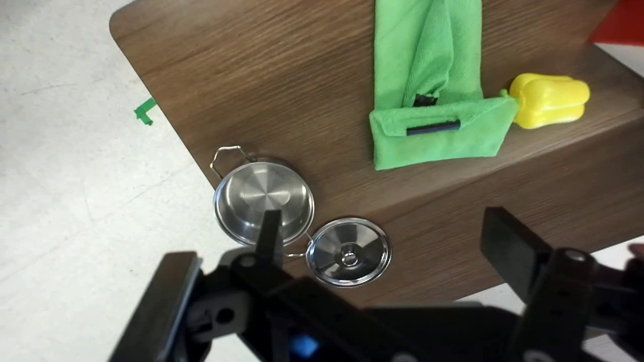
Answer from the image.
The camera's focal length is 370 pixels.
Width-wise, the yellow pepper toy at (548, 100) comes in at 6 cm.
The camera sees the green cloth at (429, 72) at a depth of 31 cm.
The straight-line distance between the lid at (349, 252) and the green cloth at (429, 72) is 22 cm.
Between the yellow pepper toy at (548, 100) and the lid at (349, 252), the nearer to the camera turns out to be the yellow pepper toy.
